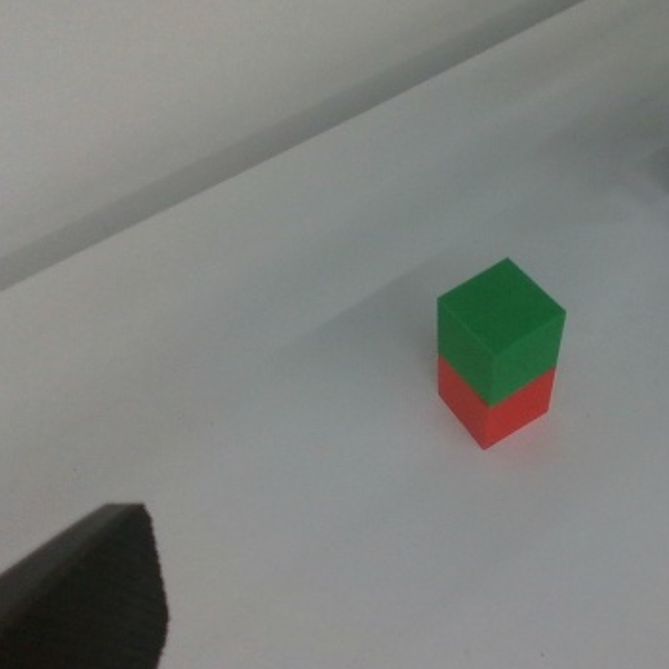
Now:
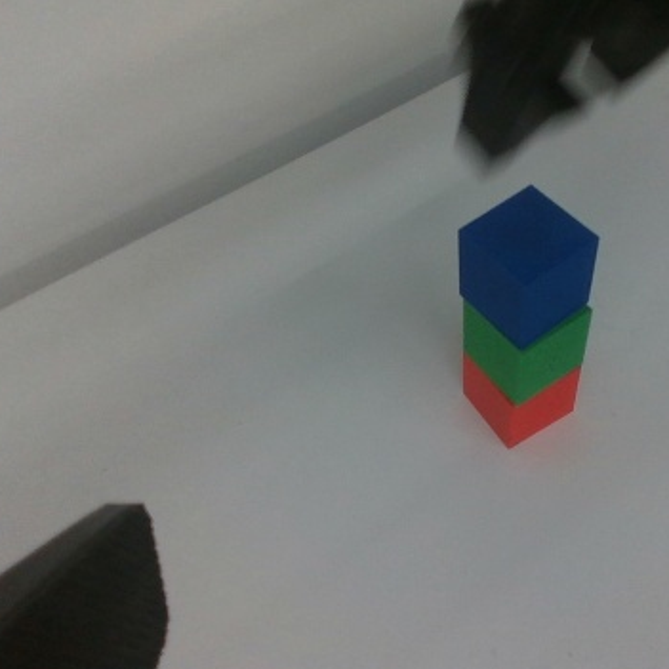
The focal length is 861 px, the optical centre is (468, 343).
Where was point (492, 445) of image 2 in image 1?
[467, 445]
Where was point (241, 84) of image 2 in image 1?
[215, 86]
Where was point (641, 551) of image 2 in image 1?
[616, 552]
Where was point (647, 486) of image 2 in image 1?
[622, 487]
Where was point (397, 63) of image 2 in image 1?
[372, 67]
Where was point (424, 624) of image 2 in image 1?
[398, 626]
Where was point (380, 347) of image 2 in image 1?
[355, 349]
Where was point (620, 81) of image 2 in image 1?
moved
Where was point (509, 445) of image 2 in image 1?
[484, 445]
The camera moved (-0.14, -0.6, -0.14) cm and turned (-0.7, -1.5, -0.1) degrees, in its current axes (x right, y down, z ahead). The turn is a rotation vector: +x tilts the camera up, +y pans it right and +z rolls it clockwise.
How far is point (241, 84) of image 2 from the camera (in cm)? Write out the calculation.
Same point in image 1: (215, 86)
Lens distortion: small
Corrected for the turn = (215, 86) rotated by (0.7, 1.5, 0.1) degrees = (239, 76)
Disparity in y = 76 - 84 = -8 px, too small to triangulate
Depth ~ 64.7 cm
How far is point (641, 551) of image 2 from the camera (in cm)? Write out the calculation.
Same point in image 1: (616, 552)
Lens distortion: small
Corrected for the turn = (616, 552) rotated by (0.7, 1.5, 0.1) degrees = (638, 542)
Disparity in y = 542 - 551 = -9 px, too small to triangulate
Depth ~ 47.7 cm
